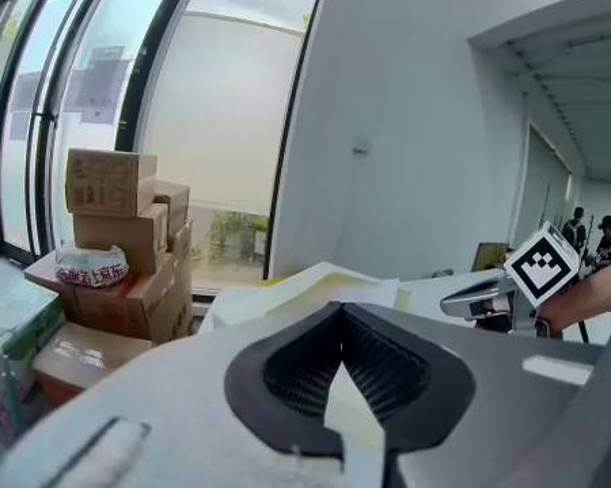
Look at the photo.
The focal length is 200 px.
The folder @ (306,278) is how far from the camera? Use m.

about 0.445 metres

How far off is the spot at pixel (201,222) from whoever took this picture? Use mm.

about 1249 millimetres

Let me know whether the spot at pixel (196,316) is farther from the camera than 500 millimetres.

yes

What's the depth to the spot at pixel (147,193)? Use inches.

about 22.9 inches

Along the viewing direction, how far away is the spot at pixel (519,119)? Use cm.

about 112.6 centimetres

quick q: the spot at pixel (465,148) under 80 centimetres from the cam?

no

